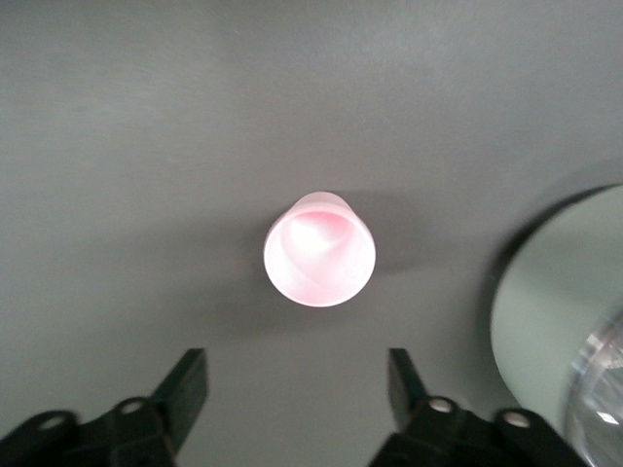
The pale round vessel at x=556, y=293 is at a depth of 268mm.
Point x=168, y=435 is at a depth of 119mm.
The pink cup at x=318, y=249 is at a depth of 320mm.
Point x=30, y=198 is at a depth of 339mm.
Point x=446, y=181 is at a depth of 326mm.
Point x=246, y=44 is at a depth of 297mm.
